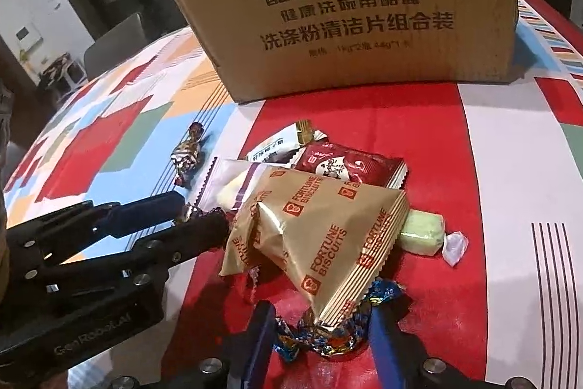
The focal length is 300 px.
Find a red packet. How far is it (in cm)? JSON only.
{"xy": [346, 165], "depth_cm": 15.2}
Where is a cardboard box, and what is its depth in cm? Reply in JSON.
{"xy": [357, 6], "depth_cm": 15.4}
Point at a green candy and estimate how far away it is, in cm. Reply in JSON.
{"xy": [423, 232], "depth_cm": 13.0}
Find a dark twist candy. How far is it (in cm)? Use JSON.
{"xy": [186, 156], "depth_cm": 20.8}
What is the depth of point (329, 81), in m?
0.215
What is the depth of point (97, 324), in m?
0.077
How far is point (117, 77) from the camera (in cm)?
54.0
